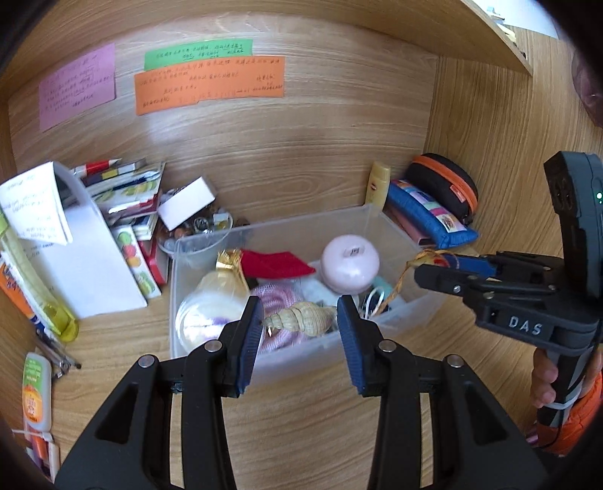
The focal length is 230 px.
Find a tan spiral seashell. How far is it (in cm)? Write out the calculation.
Position in the image: (301, 320)
Endpoints: (298, 332), (304, 301)
Span in the image = sqrt((304 - 298)^2 + (332 - 301)^2) = 32 px
Real span: about 1.7 cm
Depth = focal length * real span / span in the image = 230 * 1.7 / 32 = 12.2 cm
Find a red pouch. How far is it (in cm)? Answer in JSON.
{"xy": [274, 262], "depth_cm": 22.4}
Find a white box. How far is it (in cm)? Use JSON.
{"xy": [187, 201], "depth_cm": 25.1}
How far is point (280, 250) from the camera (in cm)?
29.3
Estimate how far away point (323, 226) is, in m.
0.295
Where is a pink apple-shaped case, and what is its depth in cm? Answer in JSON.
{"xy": [350, 264], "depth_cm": 21.7}
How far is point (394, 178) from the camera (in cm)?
44.9
